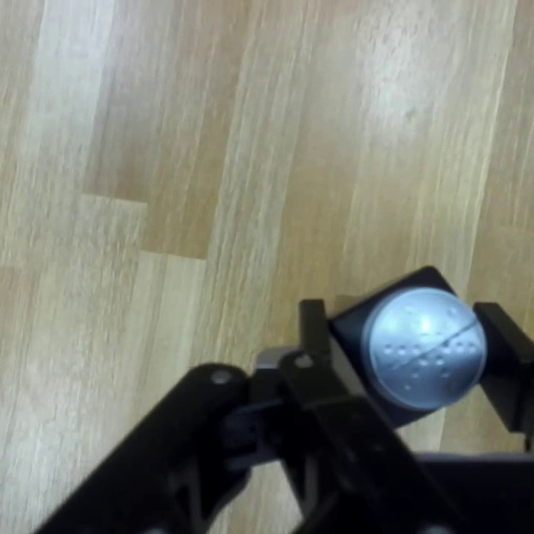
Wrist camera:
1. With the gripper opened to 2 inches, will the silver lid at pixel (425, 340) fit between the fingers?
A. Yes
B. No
A. Yes
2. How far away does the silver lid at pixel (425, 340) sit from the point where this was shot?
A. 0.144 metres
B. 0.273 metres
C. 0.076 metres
A. 0.144 metres
